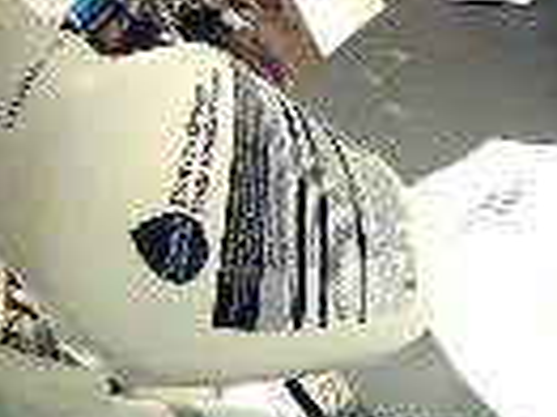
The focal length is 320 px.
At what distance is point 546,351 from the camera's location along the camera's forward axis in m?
0.215

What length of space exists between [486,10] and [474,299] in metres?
0.492

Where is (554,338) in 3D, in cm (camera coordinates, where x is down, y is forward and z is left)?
(13.8, 21.3, -22.4)

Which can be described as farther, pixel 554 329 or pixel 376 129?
pixel 376 129

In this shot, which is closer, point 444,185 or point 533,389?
point 533,389

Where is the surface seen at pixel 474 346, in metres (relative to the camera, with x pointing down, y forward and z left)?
(0.141, 0.259, -0.163)

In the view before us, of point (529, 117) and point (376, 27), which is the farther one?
point (376, 27)

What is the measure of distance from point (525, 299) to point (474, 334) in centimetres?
5.9

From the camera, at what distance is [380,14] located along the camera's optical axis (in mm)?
560

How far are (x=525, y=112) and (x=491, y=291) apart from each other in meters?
0.237

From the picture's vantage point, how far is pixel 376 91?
475mm

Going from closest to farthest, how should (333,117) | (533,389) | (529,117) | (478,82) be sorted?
(533,389)
(529,117)
(478,82)
(333,117)

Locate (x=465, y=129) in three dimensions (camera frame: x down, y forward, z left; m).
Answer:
(-0.096, 0.354, -0.234)

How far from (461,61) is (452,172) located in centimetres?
20.7

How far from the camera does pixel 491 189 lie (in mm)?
286

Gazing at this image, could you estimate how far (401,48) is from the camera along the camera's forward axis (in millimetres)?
483

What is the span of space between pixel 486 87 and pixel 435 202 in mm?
197

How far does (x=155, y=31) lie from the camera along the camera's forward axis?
3750 millimetres

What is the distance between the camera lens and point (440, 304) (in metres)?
0.292

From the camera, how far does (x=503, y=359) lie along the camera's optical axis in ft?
0.781

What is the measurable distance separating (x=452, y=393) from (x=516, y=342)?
0.270ft

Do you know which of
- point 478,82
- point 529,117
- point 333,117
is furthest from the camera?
point 333,117

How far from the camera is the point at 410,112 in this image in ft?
1.373
